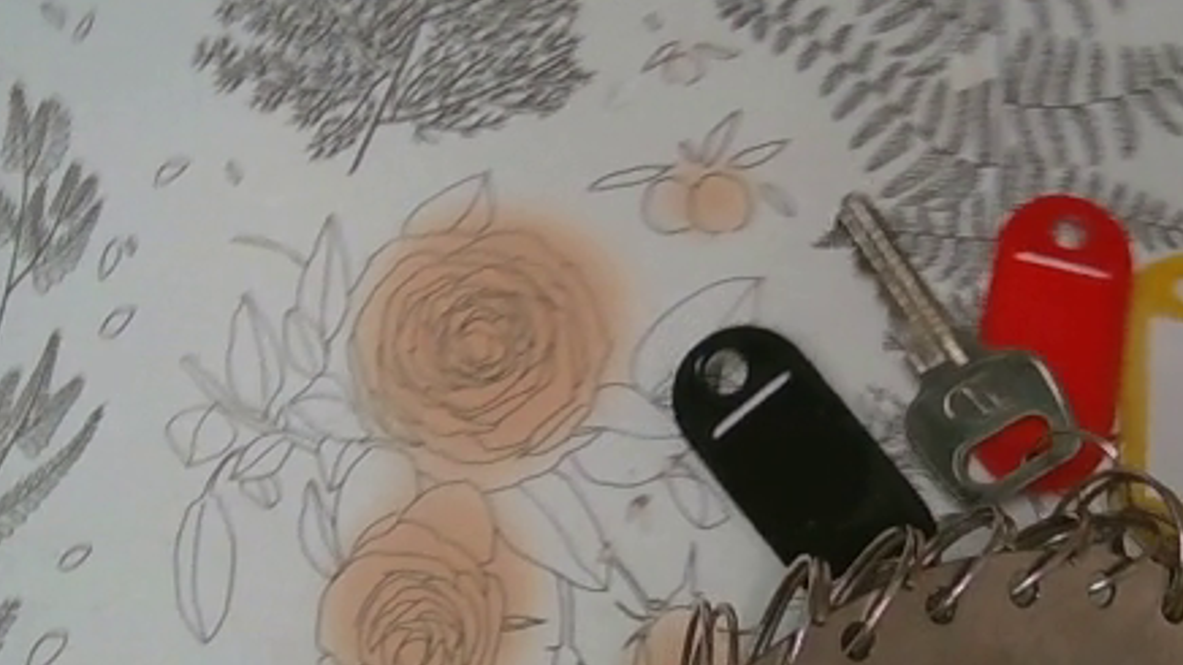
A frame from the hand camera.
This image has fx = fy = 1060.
**Question:** Which way should the red tag at pixel (x=1062, y=294) be pushed to move it toward the nearest side edge of the photo, right or left?
**Answer:** Right.

**Question:** Suppose the black tag at pixel (x=780, y=432) is pushed on its right side, camera view. Does it slide toward the silver key at pixel (x=983, y=405)?
**Answer:** No.

**Question:** Along the camera's left-right direction, which way would the silver key at pixel (x=983, y=405) have to move to get farther from the black tag at pixel (x=780, y=432): left or right?
**Answer:** Right.

**Question:** If this photo were flipped left to right, which half would the red tag at pixel (x=1062, y=294) appear in, left or right?
**Answer:** Left.

